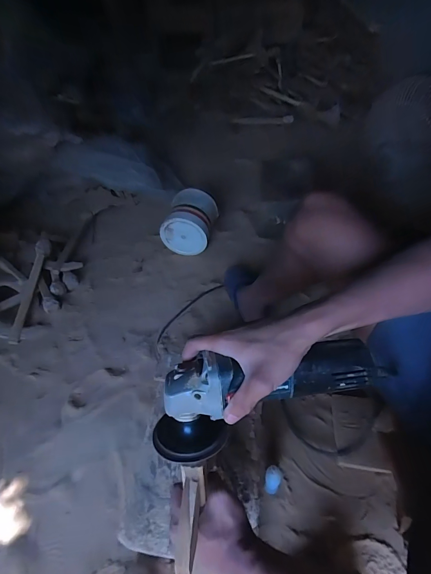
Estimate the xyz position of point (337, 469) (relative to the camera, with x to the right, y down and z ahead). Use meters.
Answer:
(0.251, 0.375, 0.631)

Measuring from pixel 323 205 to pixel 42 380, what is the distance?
849 millimetres

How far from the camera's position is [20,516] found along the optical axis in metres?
0.63

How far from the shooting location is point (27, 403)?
821 millimetres

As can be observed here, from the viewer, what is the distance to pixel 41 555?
58.4 centimetres

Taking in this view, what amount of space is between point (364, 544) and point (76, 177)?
1409 mm

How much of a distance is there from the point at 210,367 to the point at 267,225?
88.9cm

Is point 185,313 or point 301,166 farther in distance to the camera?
point 301,166

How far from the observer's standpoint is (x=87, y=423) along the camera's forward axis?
754 mm

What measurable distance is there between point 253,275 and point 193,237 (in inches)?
13.42

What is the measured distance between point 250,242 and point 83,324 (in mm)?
659

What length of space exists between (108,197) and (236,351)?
1252 mm

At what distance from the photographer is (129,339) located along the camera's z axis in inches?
36.81

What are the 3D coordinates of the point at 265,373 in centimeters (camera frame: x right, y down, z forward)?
(5.2, 9.0, 32.2)

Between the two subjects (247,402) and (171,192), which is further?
(171,192)

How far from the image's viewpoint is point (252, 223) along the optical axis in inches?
48.84

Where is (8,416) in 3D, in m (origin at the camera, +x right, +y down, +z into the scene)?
(-0.539, 0.337, 0.800)

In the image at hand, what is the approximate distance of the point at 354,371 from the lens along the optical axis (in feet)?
1.18

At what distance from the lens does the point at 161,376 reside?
641mm

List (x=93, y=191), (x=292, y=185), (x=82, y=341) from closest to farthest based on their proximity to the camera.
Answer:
(x=82, y=341) < (x=292, y=185) < (x=93, y=191)

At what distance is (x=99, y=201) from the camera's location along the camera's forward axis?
1.39 metres

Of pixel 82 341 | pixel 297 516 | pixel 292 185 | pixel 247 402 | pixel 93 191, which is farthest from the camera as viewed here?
pixel 93 191
